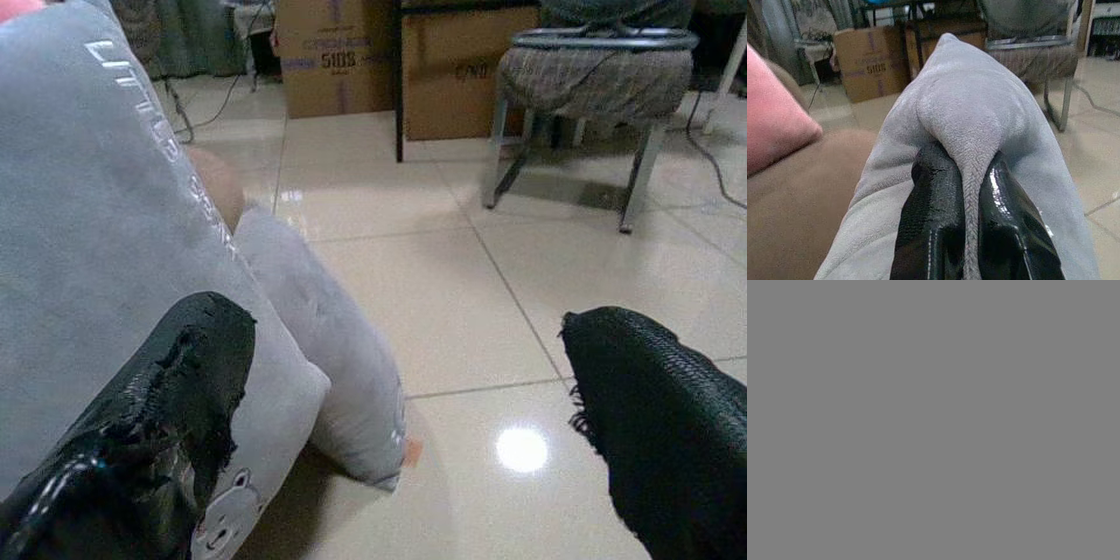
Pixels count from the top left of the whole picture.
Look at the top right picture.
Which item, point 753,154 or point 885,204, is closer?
point 885,204

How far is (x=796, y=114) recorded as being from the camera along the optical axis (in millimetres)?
595

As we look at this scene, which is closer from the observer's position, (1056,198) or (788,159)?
(1056,198)

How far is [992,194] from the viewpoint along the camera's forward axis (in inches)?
2.44

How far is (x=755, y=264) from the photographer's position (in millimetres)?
305

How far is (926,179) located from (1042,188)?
62mm

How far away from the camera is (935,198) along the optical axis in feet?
0.20

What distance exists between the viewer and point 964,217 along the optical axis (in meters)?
0.06

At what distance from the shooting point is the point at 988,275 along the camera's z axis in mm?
61

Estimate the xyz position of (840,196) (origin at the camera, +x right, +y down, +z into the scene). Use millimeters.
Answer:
(-143, 85, 405)

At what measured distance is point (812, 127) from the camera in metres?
0.63

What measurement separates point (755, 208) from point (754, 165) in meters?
0.17

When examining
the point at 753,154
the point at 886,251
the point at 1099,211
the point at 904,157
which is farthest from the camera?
the point at 1099,211

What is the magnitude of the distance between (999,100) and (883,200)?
0.216 feet

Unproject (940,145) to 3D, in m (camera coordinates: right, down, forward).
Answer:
(0.002, 0.002, 0.079)

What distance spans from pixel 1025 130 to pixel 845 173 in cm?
41.7

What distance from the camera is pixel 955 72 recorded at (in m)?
0.11

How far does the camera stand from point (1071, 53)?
1.11 meters

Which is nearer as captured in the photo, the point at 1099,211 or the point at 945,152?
the point at 945,152

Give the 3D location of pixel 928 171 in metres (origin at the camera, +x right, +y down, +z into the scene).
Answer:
(-0.001, 0.008, 0.068)

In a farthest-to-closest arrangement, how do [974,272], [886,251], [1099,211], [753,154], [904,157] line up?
[1099,211], [753,154], [904,157], [886,251], [974,272]

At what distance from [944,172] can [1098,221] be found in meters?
0.94

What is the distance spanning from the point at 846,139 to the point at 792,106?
13.9cm
